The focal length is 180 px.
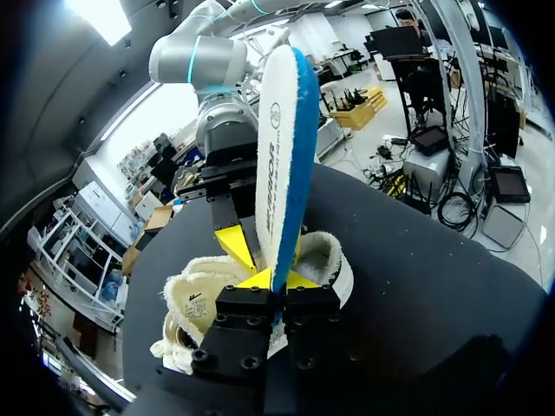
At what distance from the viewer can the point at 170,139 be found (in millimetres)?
3745

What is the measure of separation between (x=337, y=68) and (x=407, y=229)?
621.3 centimetres

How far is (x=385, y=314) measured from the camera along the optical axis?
120 mm

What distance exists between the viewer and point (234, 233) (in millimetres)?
131

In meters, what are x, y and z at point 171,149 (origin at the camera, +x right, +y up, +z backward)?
(-2.525, 1.259, -3.624)

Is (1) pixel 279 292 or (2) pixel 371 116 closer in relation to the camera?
(1) pixel 279 292

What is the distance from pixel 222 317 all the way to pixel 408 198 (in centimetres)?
111.0

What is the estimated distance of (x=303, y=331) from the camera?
0.061m

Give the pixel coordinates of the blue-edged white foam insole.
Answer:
(278,146)

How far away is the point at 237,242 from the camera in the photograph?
127 millimetres

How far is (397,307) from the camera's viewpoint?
11.8cm

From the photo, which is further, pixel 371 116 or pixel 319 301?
pixel 371 116

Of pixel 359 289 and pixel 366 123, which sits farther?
pixel 366 123

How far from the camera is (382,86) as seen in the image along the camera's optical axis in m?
2.617

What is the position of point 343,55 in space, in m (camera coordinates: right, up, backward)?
(2.093, 4.793, -4.241)

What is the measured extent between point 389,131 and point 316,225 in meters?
1.914

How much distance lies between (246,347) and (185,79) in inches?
12.81

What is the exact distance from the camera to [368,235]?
18.7 centimetres
